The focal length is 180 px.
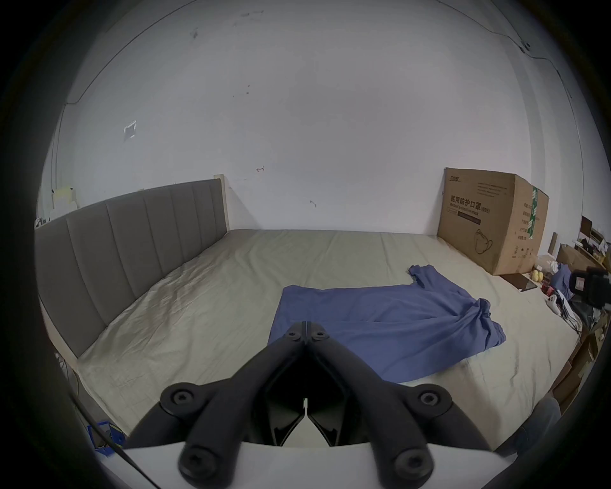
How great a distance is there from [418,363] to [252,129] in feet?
4.315

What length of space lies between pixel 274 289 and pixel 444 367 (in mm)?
508

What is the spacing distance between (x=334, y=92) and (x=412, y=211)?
91.9 centimetres

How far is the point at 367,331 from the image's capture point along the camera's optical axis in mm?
374

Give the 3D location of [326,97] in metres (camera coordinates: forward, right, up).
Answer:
(0.850, 0.126, 0.893)

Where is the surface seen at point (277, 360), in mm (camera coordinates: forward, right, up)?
(69, -13, -51)

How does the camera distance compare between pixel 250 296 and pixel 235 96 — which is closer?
pixel 250 296

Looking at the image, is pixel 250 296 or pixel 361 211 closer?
pixel 250 296

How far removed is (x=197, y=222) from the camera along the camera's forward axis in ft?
2.653

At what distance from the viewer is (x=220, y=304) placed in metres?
0.467

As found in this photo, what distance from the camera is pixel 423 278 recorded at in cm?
55.6

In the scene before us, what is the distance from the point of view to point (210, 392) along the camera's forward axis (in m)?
0.047

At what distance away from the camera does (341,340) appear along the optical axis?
358 millimetres

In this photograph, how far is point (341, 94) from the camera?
83.2 centimetres

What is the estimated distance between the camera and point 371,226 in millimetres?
1128

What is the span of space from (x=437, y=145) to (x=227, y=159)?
140.8 centimetres

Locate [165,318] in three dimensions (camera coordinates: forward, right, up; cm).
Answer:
(37.7, -39.4, -20.5)

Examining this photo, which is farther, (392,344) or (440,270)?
(440,270)

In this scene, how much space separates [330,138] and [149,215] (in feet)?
3.303

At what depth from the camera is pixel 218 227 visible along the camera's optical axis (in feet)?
3.325

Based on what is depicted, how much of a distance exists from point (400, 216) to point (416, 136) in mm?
553

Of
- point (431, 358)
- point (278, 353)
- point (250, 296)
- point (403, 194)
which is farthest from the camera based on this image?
point (403, 194)

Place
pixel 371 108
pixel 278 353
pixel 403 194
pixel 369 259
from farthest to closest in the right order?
1. pixel 403 194
2. pixel 371 108
3. pixel 369 259
4. pixel 278 353
